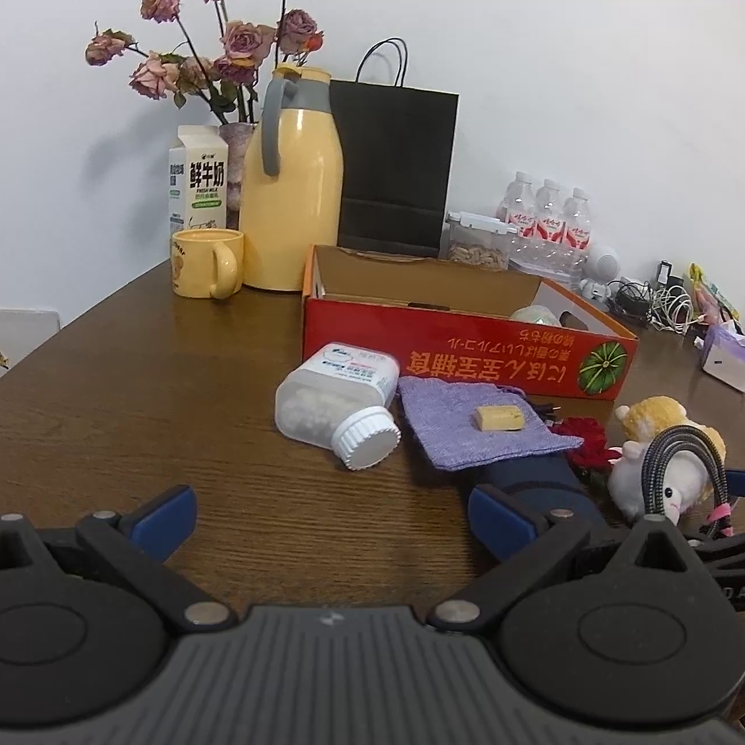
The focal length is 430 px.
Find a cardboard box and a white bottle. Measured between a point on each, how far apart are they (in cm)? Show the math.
Cardboard box: pixel (433, 314), depth ~ 32.9 cm
White bottle: pixel (334, 402), depth ~ 26.0 cm
Gap in the image plane ~ 10.2 cm
Depth gap = 32.9 - 26.0 = 6.9 cm
Distance = sqrt(gap in the image plane**2 + depth gap**2) = sqrt(10.2**2 + 6.9**2) = 12.3 cm
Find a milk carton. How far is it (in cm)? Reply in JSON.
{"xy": [197, 159], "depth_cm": 55.3}
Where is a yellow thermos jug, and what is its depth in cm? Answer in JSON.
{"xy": [293, 161], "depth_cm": 48.8}
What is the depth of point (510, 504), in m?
0.113
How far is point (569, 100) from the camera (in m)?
0.613
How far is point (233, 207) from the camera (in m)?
0.632
